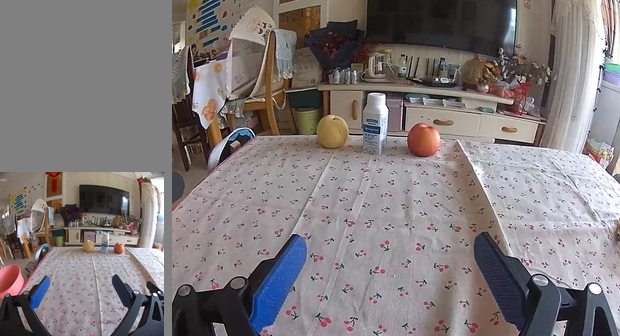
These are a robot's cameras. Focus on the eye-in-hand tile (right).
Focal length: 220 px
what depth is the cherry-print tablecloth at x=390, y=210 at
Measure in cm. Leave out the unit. 33.8
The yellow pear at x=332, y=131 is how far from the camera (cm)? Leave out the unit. 49.3
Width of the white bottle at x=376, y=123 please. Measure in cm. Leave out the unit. 5.6
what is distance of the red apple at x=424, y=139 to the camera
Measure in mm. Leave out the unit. 479
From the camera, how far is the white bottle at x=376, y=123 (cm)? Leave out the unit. 46.6
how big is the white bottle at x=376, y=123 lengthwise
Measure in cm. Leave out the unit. 13.9
